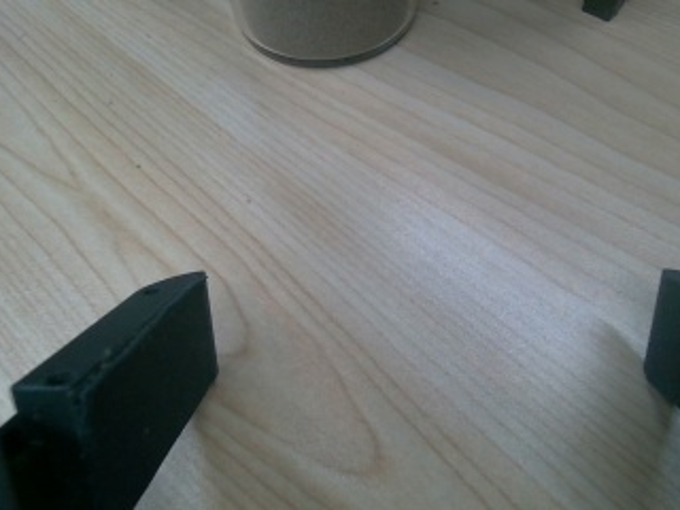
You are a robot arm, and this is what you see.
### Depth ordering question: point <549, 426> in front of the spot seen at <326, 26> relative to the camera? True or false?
True.

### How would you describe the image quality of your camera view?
Slightly soft and grainy

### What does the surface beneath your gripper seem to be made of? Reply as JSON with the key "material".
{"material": "wood or wood-look laminate"}

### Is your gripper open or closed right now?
Your gripper is open, with a wide gap between its two dark fingers.

